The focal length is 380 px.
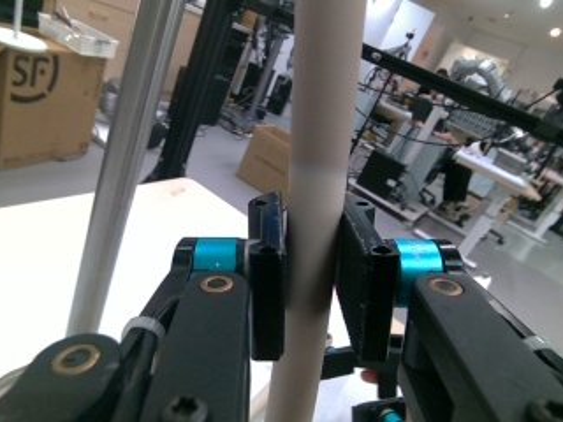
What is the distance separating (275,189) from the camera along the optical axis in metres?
2.396

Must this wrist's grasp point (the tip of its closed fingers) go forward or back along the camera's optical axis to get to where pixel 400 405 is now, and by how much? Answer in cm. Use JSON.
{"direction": "forward", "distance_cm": 16.1}

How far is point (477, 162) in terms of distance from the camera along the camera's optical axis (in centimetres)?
276.1

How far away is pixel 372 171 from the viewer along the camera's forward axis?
10.792 ft

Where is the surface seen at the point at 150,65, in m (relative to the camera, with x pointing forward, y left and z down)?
(0.162, 0.056, -0.063)

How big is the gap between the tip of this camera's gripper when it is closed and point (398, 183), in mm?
3267

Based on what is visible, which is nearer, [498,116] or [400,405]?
[400,405]

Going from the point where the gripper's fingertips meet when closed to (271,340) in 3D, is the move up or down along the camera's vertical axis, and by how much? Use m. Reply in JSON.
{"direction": "down", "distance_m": 0.022}

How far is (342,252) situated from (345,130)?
29 millimetres

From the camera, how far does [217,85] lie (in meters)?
3.245

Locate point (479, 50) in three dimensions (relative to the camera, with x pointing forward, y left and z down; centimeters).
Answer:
(515.4, -265.8, -216.6)

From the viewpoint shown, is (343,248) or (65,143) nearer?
(343,248)

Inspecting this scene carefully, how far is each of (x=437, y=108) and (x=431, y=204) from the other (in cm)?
96.6

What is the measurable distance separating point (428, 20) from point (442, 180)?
253.0 cm

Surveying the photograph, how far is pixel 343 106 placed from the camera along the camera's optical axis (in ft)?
0.271

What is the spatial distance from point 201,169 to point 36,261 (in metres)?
2.037

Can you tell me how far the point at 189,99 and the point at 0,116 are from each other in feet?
2.514

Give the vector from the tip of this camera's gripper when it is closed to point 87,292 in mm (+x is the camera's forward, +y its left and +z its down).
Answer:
(95, 115, 39)

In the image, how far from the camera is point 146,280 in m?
0.455

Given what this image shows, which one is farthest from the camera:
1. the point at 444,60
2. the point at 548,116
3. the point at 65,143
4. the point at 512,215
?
the point at 444,60

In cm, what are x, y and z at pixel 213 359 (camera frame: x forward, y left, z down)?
(5.3, 1.0, 2.1)

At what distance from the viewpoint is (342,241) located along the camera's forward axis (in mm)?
93

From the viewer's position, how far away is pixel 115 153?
0.579ft

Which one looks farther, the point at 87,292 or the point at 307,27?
the point at 87,292

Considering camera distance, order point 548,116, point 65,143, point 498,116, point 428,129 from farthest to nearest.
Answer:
1. point 428,129
2. point 65,143
3. point 498,116
4. point 548,116

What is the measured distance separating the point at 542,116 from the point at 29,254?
0.990m

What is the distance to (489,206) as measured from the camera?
3.055 metres
